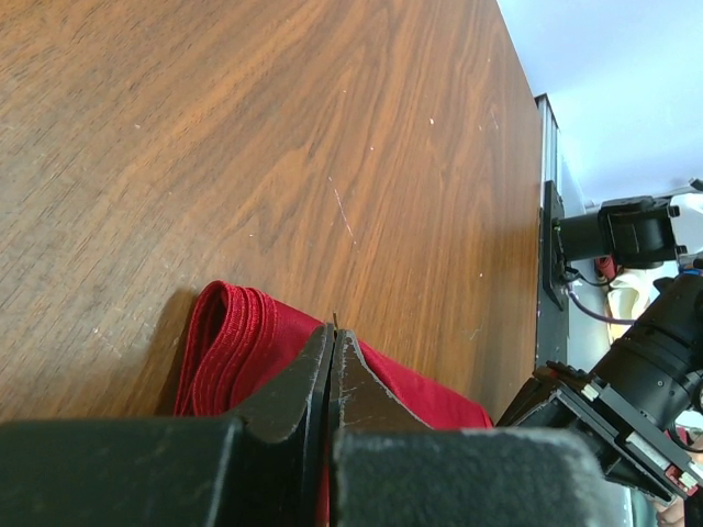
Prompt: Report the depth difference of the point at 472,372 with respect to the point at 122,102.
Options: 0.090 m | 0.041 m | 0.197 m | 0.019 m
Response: 0.197 m

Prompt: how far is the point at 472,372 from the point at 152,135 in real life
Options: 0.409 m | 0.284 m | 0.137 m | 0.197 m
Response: 0.284 m

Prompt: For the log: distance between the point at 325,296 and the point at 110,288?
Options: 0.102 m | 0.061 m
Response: 0.102 m

